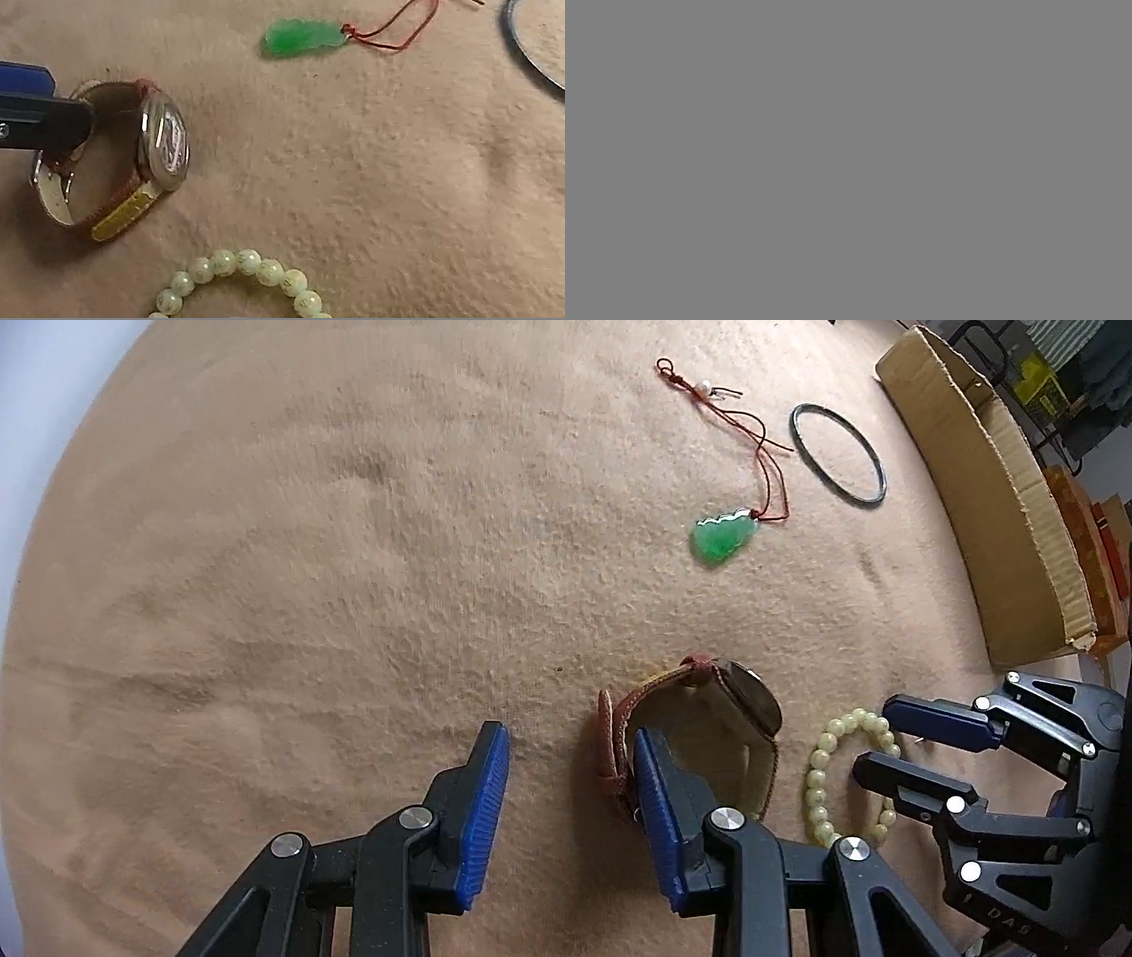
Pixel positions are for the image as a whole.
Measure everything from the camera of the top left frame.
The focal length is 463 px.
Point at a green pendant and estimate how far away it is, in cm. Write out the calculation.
Pixel: (303, 36)
Edge pixels: (262, 43), (341, 27)
Apparent size = sqrt((341 - 262)^2 + (43 - 27)^2) = 81 px
True size ≈ 3.0 cm
Depth = focal length * true size / apparent size = 463 * 3.0 / 81 = 17.1 cm
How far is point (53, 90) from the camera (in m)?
0.174
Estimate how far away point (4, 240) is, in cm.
15.3
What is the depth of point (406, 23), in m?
0.162
